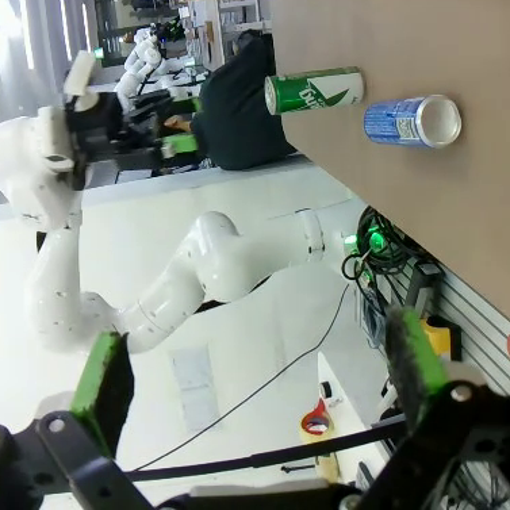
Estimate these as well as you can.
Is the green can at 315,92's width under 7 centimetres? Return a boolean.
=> True
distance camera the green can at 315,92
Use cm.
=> Approximately 64.0 centimetres
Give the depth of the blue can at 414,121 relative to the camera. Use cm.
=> Approximately 45.2 centimetres
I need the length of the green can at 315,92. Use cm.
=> Approximately 14.0 centimetres
